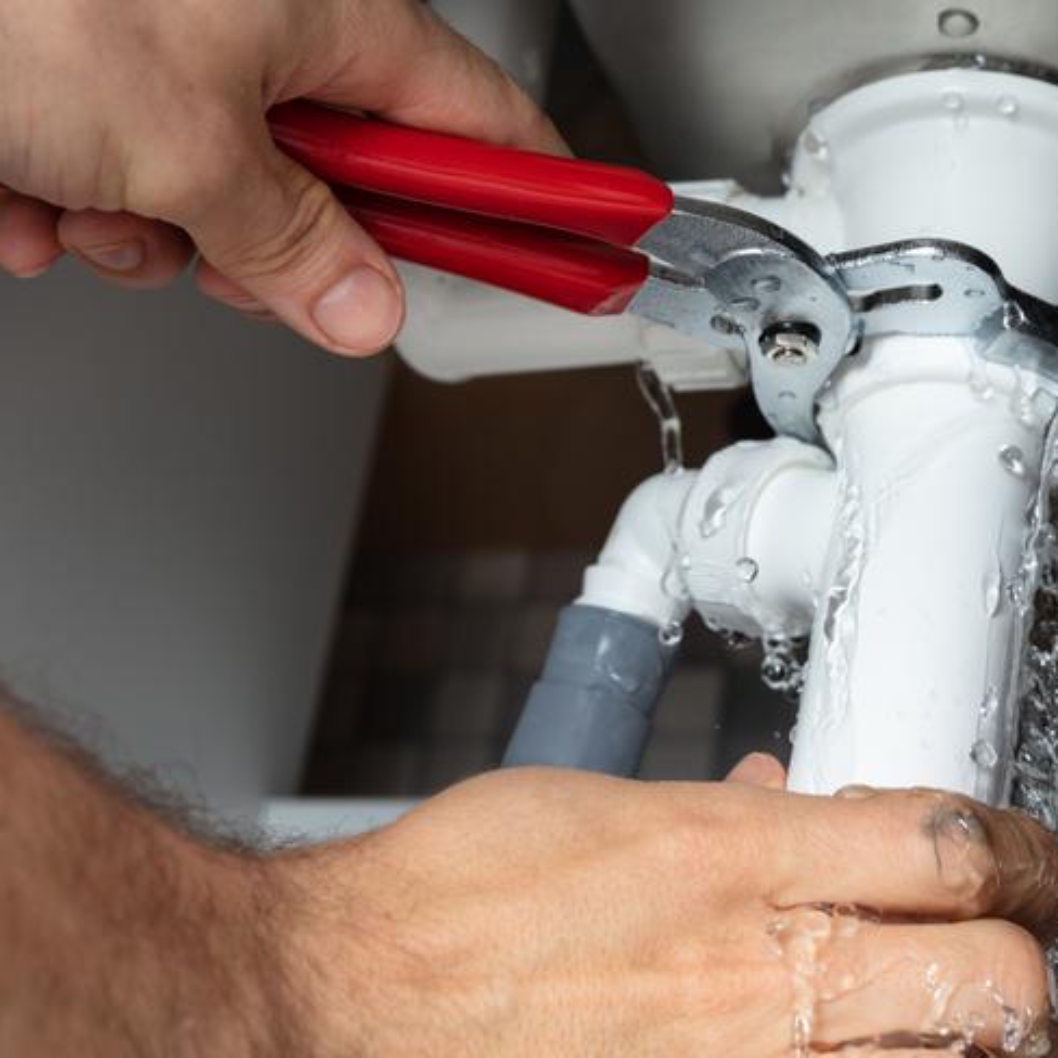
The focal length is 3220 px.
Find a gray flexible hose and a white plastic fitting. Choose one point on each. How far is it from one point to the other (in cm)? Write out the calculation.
Gray flexible hose: at (592, 694), depth ~ 67.9 cm
White plastic fitting: at (879, 421), depth ~ 63.3 cm
Gap in the image plane ~ 8.0 cm
Depth gap = 67.9 - 63.3 = 4.6 cm
Total distance = sqrt(gap in the image plane**2 + depth gap**2) = sqrt(8.0**2 + 4.6**2) = 9.2 cm
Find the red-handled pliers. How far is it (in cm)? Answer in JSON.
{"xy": [586, 241], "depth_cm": 63.7}
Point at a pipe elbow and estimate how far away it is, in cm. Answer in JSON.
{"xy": [642, 553], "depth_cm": 68.6}
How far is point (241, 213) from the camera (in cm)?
60.8
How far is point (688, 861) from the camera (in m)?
0.546
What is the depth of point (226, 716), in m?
0.832
